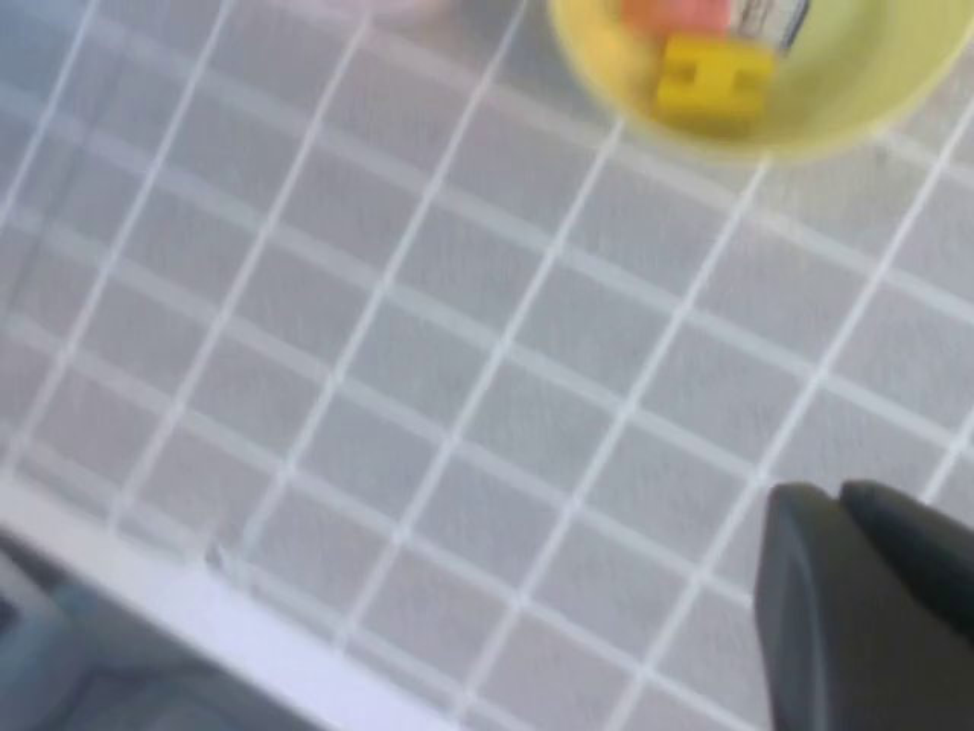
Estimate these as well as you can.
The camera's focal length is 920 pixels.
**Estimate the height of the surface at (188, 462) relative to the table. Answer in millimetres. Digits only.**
0

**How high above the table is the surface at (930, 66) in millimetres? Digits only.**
40

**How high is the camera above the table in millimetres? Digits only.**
316

